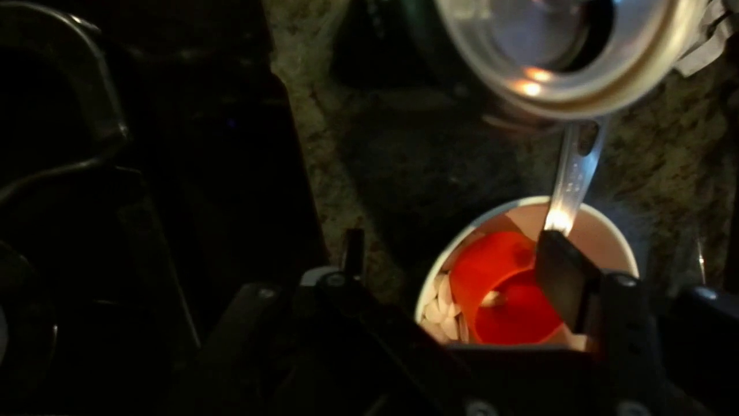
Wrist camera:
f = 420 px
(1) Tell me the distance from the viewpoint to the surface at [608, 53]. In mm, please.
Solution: 81mm.
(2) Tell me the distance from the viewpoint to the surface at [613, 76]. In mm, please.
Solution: 81mm.
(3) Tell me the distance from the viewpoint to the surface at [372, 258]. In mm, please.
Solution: 248mm.
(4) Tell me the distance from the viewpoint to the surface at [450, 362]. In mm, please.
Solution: 80mm.
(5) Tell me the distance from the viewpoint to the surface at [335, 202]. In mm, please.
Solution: 235mm.
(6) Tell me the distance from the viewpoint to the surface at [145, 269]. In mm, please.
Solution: 182mm.
